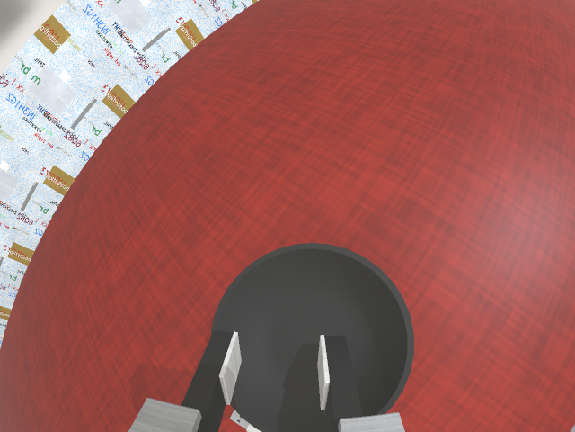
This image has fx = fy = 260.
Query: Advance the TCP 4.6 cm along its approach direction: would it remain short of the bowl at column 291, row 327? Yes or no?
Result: no
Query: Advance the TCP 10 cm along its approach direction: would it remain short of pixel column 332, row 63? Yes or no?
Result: yes
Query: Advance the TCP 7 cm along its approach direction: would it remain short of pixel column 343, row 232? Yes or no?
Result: no
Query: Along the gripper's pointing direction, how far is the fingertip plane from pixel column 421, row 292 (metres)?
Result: 0.016
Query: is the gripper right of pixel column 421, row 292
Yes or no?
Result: no
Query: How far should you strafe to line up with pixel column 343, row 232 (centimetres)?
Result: 3.6 right
